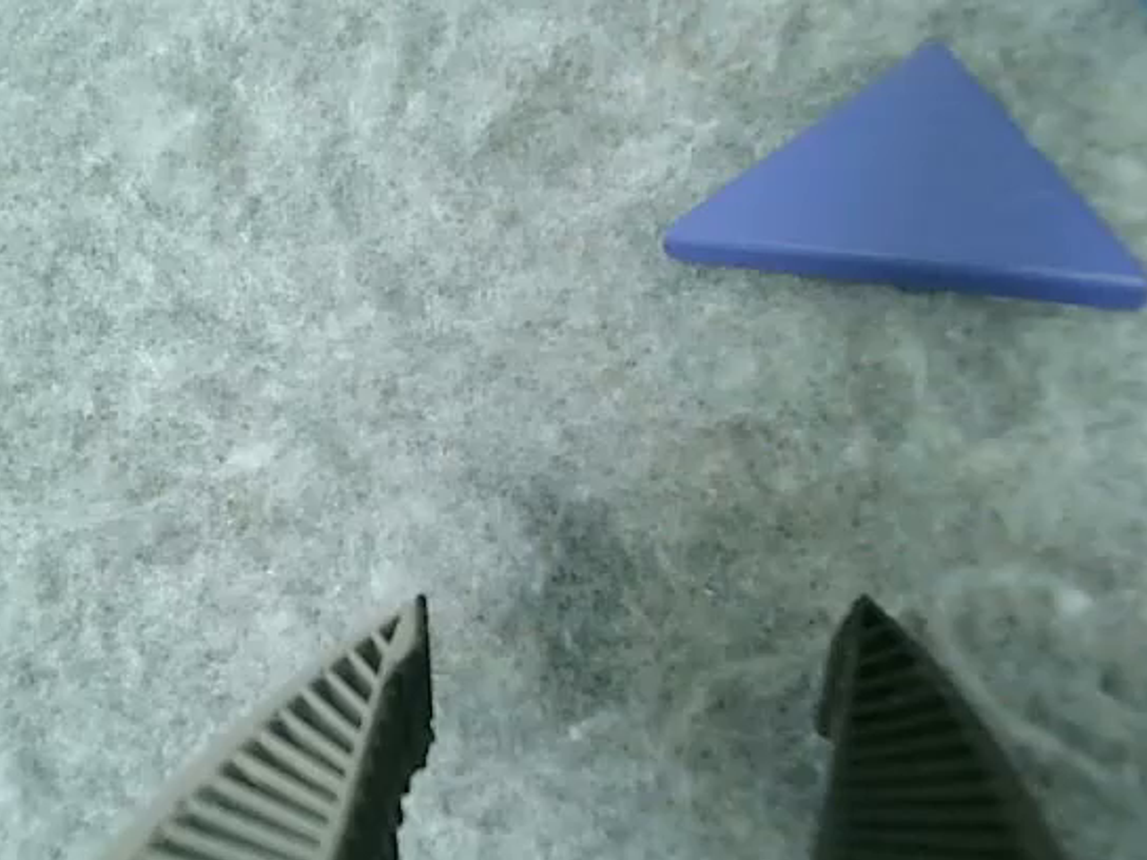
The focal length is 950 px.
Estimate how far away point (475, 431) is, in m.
0.15
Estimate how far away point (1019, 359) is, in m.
0.13
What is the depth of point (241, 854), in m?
0.08
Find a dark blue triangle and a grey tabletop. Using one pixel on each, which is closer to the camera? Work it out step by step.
Dark blue triangle: pixel (924, 178), depth ≈ 12.6 cm
Grey tabletop: pixel (165, 317), depth ≈ 17.1 cm
Comparison: 12.6 < 17.1
Closer to the camera: dark blue triangle
